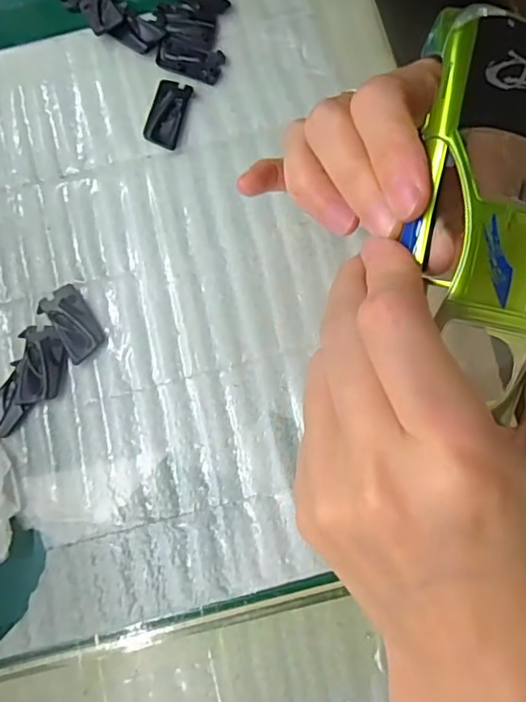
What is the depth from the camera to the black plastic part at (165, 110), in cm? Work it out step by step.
Edge pixels: (179, 83), (157, 145)
True size parallel to the image plane ≈ 3.1 cm
Size in the image = √((179 − 157)² + (145 − 83)²) = 66 px
Focal length ≈ 540 px
Depth = focal length × true size / size in the image = 540 × 3.1 / 66 = 25.4 cm
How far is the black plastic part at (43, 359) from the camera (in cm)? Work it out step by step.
Edge pixels: (33, 325), (33, 403)
True size parallel to the image plane ≈ 3.3 cm
Size in the image = 403 − 325 = 78 px
Depth = focal length × true size / size in the image = 540 × 3.3 / 78 = 22.8 cm
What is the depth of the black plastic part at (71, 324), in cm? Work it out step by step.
Edge pixels: (53, 291), (95, 352)
True size parallel to the image plane ≈ 3.2 cm
Size in the image = √((95 − 53)² + (352 − 291)²) = 74 px
Depth = focal length × true size / size in the image = 540 × 3.2 / 74 = 23.4 cm
